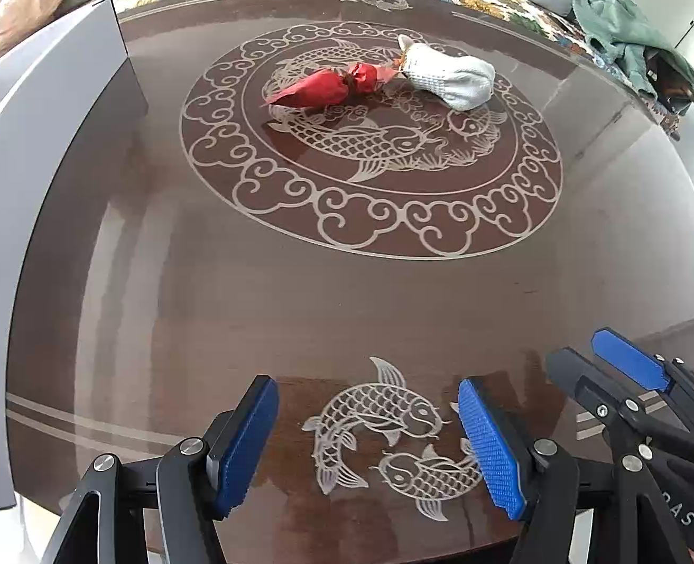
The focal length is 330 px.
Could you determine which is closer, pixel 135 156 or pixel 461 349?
pixel 461 349

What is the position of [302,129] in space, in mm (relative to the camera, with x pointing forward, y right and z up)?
(232, -36, 118)

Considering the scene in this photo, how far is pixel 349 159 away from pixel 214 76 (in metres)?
0.17

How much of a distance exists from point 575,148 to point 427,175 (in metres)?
0.22

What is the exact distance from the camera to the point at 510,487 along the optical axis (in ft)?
0.20

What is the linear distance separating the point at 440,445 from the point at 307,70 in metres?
0.33

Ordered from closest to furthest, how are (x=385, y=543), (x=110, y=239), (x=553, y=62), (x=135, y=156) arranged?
(x=385, y=543) < (x=110, y=239) < (x=135, y=156) < (x=553, y=62)

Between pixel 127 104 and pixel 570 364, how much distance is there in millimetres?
402

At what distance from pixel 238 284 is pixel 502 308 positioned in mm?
168

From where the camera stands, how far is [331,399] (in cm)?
16.8

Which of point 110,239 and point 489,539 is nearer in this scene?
point 489,539

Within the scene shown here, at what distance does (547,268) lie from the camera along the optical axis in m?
0.21

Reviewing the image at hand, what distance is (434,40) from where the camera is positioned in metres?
0.32

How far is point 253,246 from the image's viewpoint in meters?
0.19

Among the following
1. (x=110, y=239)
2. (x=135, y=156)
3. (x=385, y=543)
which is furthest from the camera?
(x=135, y=156)

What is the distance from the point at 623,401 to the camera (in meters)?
0.09

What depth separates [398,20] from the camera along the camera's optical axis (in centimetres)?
32.9

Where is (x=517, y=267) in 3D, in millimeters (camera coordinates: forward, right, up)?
(210, 121, 11)

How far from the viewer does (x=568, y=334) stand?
0.20m

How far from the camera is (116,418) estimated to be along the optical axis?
5.79 inches

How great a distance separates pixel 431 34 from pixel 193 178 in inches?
13.77

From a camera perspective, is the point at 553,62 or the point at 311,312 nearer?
the point at 311,312

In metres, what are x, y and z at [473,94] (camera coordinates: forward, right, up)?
(0.235, 0.107, 0.165)
